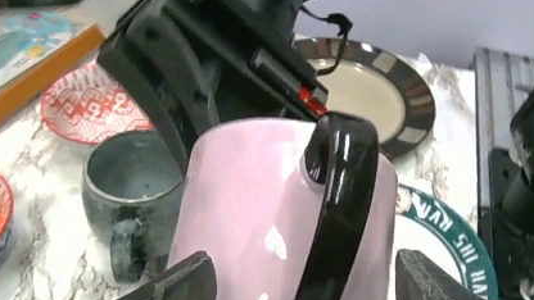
The lettered plate at x=430, y=227, as compared with the mug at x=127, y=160, is found further to the right in the image.
The way the lettered plate at x=430, y=227 must go, vertically in the frame, to land at the mug is up.
